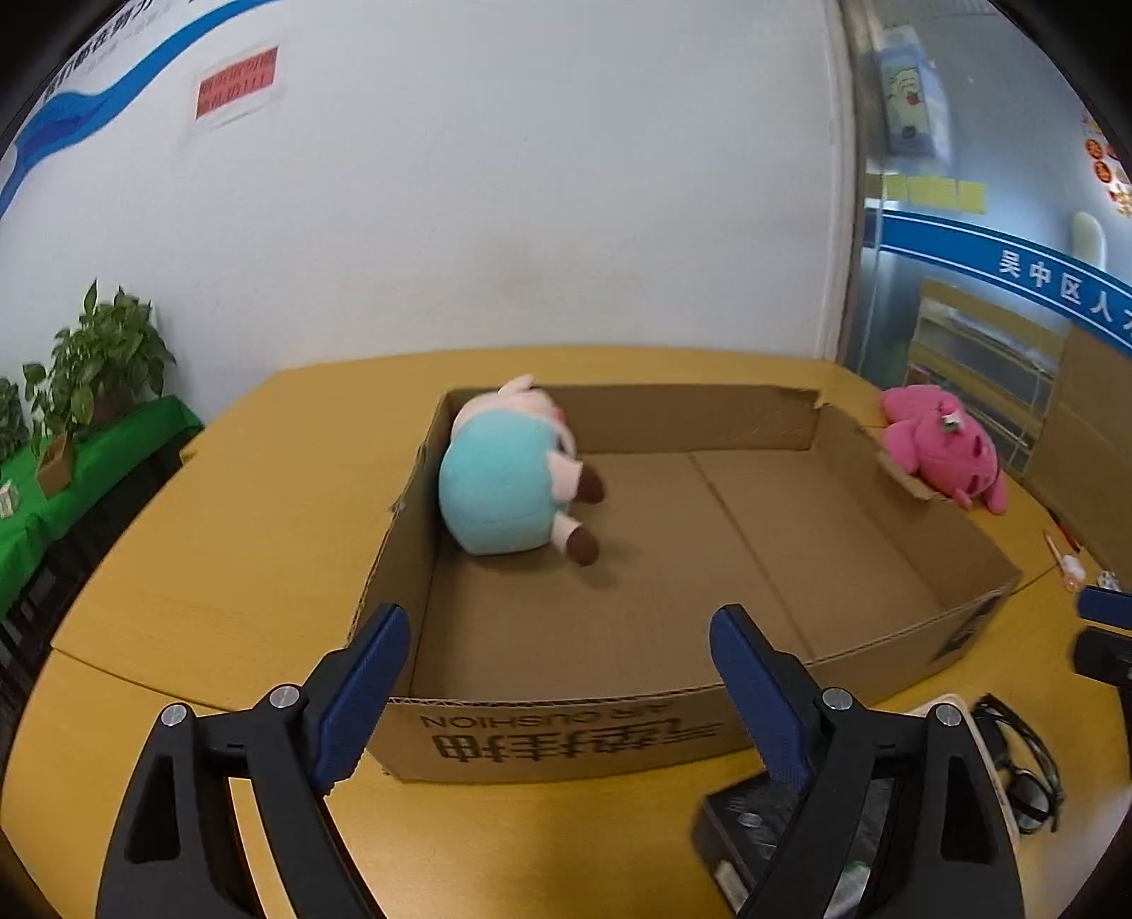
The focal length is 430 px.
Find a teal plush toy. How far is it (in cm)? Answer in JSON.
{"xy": [513, 473], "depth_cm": 27.8}
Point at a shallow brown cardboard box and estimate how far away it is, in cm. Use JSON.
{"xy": [544, 668], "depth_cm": 24.4}
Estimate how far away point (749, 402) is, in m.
0.458
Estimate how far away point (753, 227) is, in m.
0.776
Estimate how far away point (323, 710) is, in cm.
6.4
